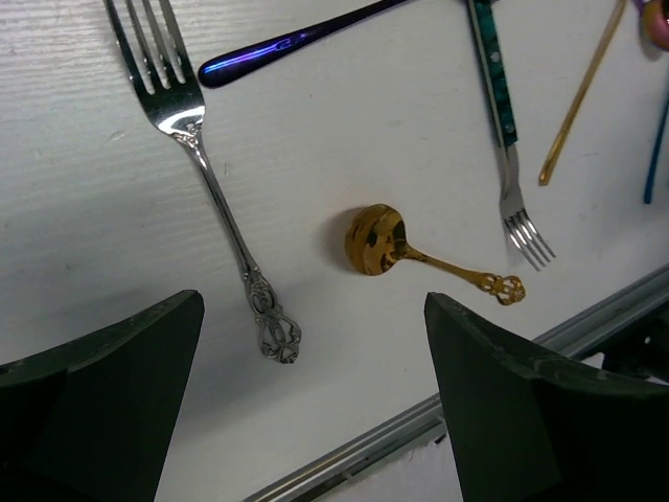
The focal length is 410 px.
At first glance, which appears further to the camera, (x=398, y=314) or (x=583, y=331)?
(x=583, y=331)

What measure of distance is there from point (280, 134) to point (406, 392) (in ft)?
0.683

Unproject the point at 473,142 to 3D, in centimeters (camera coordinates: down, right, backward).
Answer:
(-7.5, 9.7, -27.2)

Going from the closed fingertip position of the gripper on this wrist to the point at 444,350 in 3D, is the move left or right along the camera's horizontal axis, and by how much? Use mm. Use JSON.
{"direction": "right", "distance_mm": 42}

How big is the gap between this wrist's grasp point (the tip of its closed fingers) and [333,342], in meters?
0.116

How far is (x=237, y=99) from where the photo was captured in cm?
19.2

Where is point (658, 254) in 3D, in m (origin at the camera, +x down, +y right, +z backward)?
(0.000, 0.366, -0.448)

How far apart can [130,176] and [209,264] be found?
0.181 ft

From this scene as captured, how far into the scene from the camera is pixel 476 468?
99 millimetres

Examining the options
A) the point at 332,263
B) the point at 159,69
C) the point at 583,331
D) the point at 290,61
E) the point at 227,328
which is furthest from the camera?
the point at 583,331

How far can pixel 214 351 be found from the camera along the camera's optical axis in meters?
0.221

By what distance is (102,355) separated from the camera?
88 mm

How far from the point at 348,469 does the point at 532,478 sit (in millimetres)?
250

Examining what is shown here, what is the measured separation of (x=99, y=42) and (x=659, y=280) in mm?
575

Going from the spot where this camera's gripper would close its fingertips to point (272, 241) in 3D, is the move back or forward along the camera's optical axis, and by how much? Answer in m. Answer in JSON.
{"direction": "forward", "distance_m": 0.071}

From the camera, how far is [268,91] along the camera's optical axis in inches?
7.81

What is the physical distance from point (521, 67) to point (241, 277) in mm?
232

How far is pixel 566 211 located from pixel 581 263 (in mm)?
65

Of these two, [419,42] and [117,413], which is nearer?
[117,413]

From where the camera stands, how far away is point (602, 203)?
1.205 ft

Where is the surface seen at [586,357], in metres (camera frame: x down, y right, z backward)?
(0.104, 0.266, -0.415)

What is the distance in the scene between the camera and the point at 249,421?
9.61 inches

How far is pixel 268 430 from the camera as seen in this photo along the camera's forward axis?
252 millimetres

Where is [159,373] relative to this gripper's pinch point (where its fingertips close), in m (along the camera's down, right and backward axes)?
(0.017, -0.042, 0.035)

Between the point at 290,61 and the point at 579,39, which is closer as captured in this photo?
the point at 290,61

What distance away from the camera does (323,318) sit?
250 mm

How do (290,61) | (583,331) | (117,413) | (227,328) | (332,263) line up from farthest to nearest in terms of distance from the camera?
(583,331)
(332,263)
(227,328)
(290,61)
(117,413)
